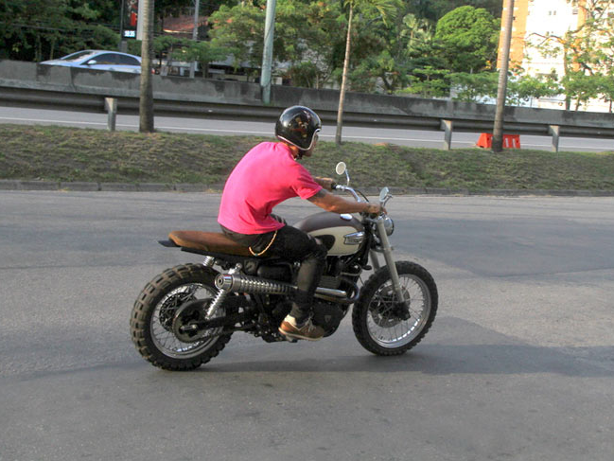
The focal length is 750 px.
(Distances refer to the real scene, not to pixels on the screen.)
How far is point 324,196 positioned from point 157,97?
57.5ft

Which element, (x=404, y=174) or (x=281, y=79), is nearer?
(x=404, y=174)

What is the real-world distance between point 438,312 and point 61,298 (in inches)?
127

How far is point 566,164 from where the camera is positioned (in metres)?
19.8

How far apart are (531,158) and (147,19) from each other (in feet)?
34.0

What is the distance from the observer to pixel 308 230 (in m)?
4.82

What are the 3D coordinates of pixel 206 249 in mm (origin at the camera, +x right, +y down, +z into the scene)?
(-605, 114, 4525)

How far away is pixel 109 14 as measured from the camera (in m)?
43.8

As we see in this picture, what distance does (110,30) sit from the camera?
36.6 metres

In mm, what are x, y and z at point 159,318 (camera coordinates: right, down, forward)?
(-908, 542, 4612)

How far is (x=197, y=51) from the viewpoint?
33.9 meters

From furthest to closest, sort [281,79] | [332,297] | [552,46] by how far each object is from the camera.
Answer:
[281,79] → [552,46] → [332,297]

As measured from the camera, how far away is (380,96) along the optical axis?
23.5 metres

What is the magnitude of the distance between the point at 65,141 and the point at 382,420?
11.1m

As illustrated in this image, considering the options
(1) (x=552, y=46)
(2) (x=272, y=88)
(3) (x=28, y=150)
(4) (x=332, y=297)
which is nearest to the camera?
(4) (x=332, y=297)

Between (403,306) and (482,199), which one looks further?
(482,199)

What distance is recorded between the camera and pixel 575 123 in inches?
1091

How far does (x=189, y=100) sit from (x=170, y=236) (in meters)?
15.4

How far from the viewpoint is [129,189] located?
12820 mm

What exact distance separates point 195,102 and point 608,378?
47.7 feet

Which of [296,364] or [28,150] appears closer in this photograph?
[296,364]

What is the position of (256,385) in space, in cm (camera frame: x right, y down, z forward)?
(-31, 96, 465)

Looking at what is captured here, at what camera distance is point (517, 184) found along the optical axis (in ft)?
58.2
